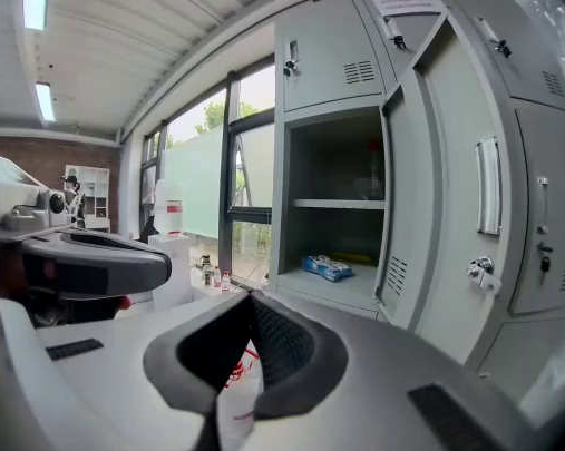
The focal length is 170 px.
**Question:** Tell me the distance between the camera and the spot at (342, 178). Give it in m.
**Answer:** 0.68 meters

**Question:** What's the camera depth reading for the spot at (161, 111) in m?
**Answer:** 1.78 meters

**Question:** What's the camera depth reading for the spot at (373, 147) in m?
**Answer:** 0.56 meters

